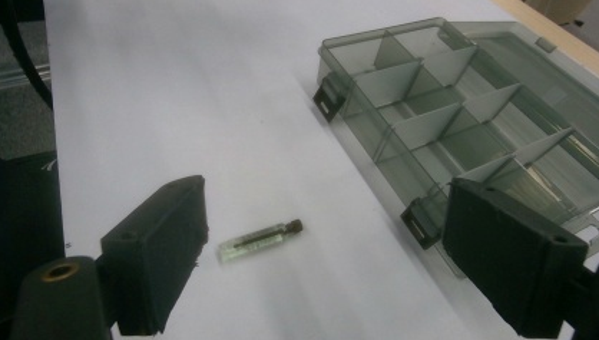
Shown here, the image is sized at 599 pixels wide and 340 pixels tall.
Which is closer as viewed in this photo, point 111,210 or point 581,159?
point 111,210

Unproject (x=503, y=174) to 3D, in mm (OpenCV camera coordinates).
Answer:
(136, 3, 207)

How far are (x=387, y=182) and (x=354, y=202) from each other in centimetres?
3.1

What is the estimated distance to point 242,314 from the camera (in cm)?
17.0

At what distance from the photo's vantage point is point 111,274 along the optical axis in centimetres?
6.4

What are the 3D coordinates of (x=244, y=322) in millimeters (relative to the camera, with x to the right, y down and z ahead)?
(-30, 82, 168)

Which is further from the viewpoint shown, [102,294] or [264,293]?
[264,293]

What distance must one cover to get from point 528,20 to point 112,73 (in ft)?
1.664

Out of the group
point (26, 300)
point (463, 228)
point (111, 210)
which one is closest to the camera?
point (26, 300)

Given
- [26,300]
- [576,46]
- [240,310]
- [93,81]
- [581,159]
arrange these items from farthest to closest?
[576,46]
[93,81]
[581,159]
[240,310]
[26,300]

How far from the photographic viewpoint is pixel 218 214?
0.657ft

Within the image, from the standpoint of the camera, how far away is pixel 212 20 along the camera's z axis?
0.316 metres

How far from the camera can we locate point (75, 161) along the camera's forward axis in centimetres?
21.1

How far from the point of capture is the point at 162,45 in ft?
0.941

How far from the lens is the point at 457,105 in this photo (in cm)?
21.7

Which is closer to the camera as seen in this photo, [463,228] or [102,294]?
[102,294]

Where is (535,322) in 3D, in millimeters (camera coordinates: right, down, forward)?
(51, 33, 68)

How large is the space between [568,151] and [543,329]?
220 mm

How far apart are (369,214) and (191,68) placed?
196 mm

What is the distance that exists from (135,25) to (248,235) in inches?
9.74

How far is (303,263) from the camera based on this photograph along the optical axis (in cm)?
18.9

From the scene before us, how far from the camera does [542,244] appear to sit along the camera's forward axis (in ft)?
0.208

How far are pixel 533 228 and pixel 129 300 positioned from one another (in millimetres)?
87
